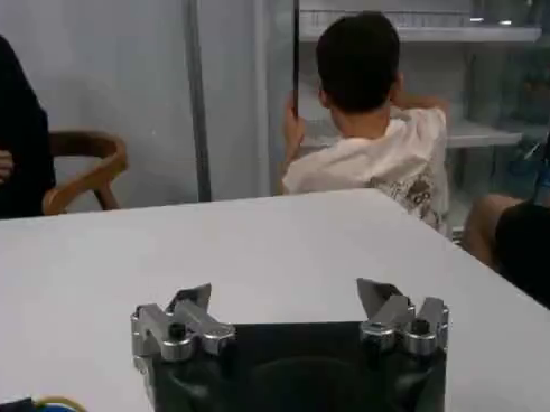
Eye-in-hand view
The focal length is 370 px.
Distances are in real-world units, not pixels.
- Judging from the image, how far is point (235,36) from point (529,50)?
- 1.23 m
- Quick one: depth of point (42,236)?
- 0.52 m
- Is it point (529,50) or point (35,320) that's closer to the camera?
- point (35,320)
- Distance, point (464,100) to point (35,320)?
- 1.88 m
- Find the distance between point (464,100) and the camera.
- 1.73 m
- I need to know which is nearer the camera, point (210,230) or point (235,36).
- point (210,230)
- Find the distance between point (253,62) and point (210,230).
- 1.40 m
